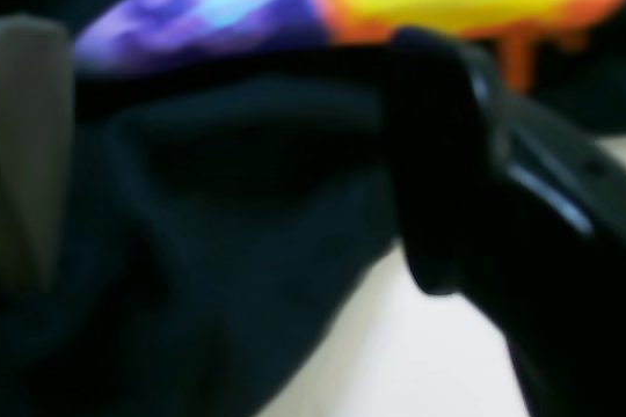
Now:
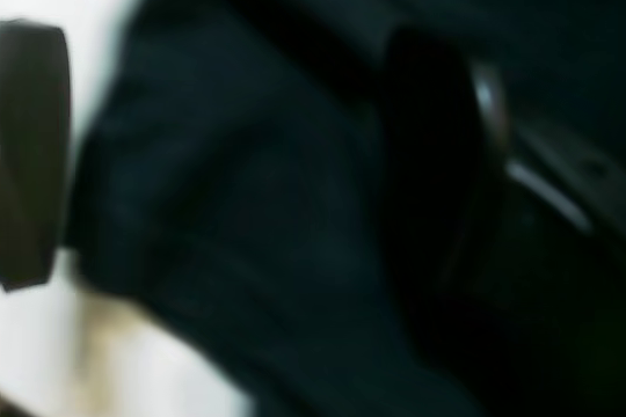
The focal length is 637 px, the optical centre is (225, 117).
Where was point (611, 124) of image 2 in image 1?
[116, 304]
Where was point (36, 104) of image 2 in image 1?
on the gripper
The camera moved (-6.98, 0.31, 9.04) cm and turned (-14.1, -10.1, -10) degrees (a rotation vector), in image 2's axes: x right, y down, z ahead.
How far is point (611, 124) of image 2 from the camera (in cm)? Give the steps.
In image 1: (116, 304)
Lens distortion: small
With the camera's turn undone = (116, 304) rotated by (14.1, 10.1, 10) degrees = (215, 130)
Parallax in x = 215 − 611 = -396 px
Pixels from centre = 215 − 225 = -10 px
Depth = (focal length × move right − pixels from centre × move ahead) / parallax = (637 × (-6.98) − (-10) × 9.04) / (-396) = (-4446.26 − (-90.4)) / (-396) = -4355.86 / (-396) = 11.0 cm
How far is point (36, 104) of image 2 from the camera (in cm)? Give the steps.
In image 1: it moves with the camera, so can't triangulate
Estimated depth ≈ 9.3 cm
